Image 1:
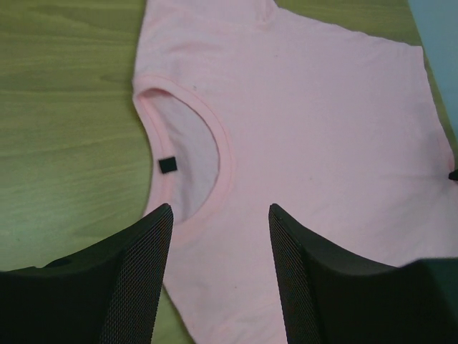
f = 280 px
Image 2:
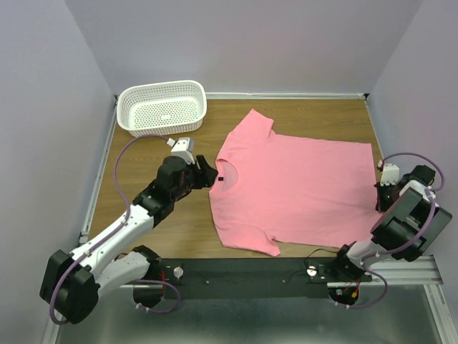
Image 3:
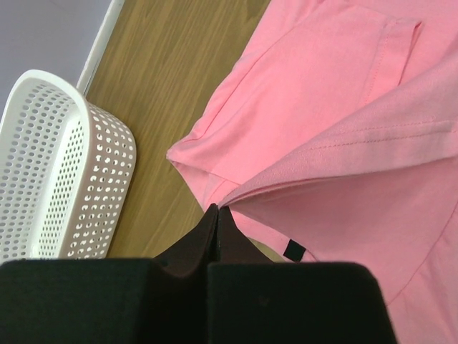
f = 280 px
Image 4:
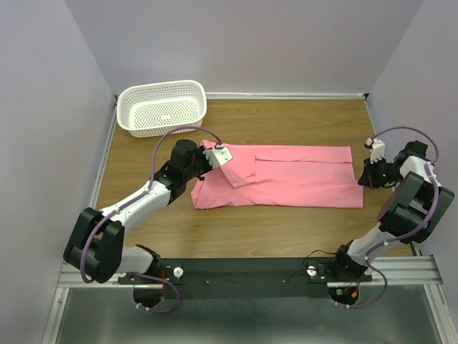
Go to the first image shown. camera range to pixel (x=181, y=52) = 336mm.
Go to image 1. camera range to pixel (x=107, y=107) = 283mm.
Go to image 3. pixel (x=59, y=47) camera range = 433mm.
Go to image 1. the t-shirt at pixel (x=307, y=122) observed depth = 410mm.
